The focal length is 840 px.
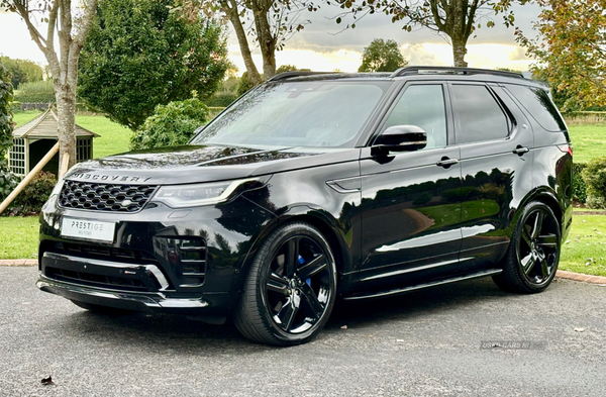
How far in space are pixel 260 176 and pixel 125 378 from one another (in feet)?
4.95

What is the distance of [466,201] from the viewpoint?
686 centimetres

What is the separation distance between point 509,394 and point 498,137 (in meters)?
3.22

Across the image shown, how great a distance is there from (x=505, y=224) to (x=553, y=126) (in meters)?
1.41

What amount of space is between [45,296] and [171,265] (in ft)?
8.68

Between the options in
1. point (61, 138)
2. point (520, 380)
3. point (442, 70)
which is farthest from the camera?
point (61, 138)

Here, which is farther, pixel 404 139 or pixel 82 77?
pixel 82 77

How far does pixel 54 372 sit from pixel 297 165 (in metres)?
2.03

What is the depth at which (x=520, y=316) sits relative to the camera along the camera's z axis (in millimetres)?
6879

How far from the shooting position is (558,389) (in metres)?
4.86

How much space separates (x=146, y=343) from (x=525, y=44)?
24.0 m

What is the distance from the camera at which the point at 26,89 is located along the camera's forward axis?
63469mm

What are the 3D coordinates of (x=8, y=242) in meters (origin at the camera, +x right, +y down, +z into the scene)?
(-3.92, 0.59, 11.24)

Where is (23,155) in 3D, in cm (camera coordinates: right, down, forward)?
(-697, -108, 2106)

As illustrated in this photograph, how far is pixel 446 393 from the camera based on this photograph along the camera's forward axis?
4.71 metres

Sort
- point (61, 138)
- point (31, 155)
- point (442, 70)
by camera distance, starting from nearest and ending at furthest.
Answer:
point (442, 70) < point (61, 138) < point (31, 155)

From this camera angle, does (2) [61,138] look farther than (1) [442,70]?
Yes

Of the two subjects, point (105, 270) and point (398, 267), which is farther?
point (398, 267)

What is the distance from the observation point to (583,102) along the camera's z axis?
23.1 m

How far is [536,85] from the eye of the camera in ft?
27.3

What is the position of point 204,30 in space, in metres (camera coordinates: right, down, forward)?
(-4.29, -7.31, 36.78)

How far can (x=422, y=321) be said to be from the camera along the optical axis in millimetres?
6617

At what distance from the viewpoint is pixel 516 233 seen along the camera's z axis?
24.5 ft
